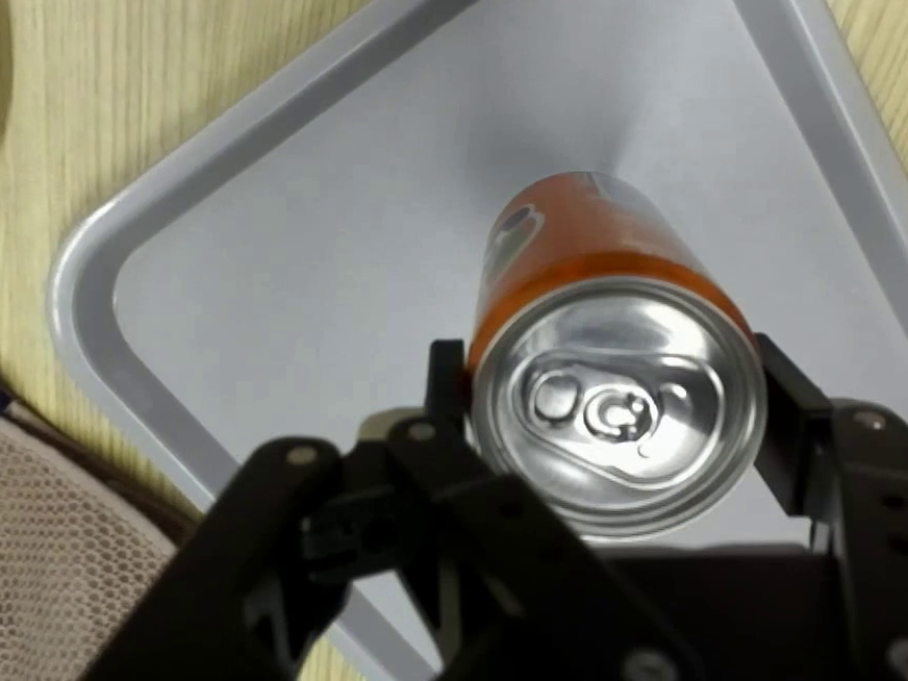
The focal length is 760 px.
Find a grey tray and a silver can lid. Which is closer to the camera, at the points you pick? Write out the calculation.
Grey tray: at (626, 54), depth ≈ 26.3 cm
Silver can lid: at (616, 391), depth ≈ 14.5 cm
Compare the depths: 14.5 < 26.3
Closer to the camera: silver can lid
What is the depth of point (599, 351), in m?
0.14
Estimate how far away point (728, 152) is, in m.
0.28
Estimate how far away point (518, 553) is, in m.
0.09
